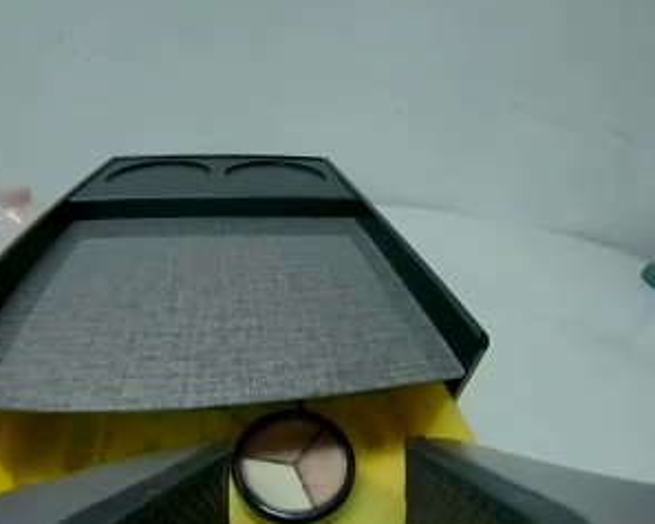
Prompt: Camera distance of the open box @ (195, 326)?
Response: 0.130 m.

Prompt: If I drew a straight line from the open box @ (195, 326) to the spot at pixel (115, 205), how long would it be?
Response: 0.120 m.

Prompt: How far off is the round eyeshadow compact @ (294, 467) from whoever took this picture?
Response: 0.119 m.

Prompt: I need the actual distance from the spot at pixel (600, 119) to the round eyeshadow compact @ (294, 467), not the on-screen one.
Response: 0.580 m.

